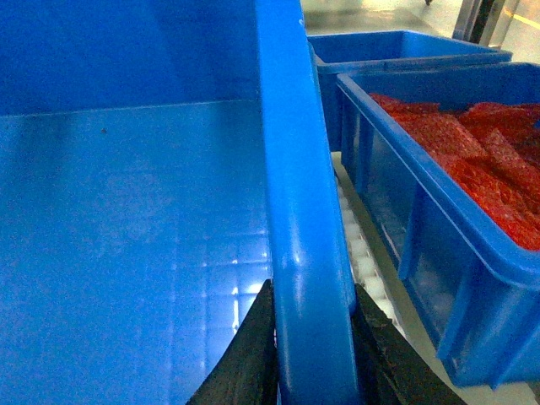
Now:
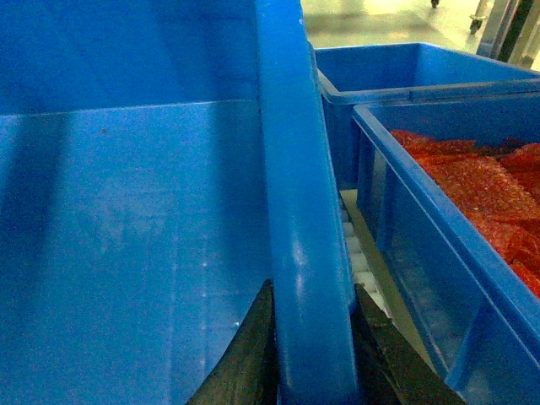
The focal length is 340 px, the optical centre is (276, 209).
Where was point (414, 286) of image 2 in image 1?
[382, 210]
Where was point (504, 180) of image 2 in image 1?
[458, 131]
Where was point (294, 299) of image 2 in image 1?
moved
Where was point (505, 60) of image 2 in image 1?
[476, 41]
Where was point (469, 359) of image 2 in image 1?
[413, 240]
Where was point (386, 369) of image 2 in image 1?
on the gripper
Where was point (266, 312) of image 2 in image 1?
on the gripper
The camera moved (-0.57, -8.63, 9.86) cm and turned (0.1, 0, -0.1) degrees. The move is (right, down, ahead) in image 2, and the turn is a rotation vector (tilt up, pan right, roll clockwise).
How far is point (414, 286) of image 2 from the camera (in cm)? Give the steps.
Same point in image 1: (382, 210)
Lens distortion: small
Corrected for the turn = (382, 210) rotated by (-0.1, 0, 0.1) degrees = (382, 211)
Disparity in y = 211 - 286 = -75 px
Pixels from centre = 211 - 209 = 2 px
Depth = (focal length * move down - pixels from centre * move ahead) / disparity = (340 * (-8.63) - 2 * 9.86) / (-75) = (-2934.2 - 19.72) / (-75) = -2953.92 / (-75) = 39.4 cm
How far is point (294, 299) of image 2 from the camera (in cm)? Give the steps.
Same point in image 1: it moved, so can't triangulate
Depth by eye: about 7.4 cm
